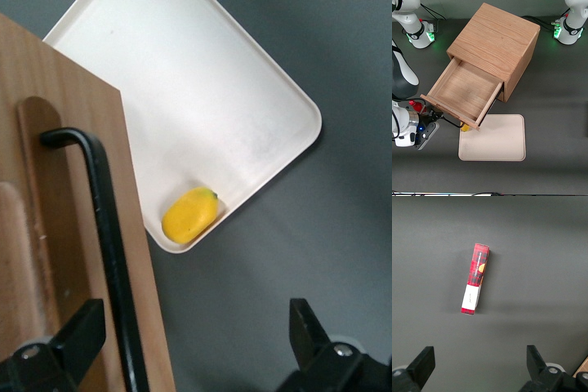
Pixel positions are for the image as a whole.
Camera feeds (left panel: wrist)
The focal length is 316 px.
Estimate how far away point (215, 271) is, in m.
0.419
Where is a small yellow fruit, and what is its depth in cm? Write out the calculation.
Pixel: (190, 216)
Edges: (168, 238), (214, 192)
Apparent span = sqrt((214 - 168)^2 + (238 - 192)^2) = 65 px
Actual span ≈ 8.0 cm
Distance from the camera = focal length * actual span / apparent span = 316 * 8.0 / 65 = 38.9 cm
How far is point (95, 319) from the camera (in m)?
0.130
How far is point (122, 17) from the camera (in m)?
0.442
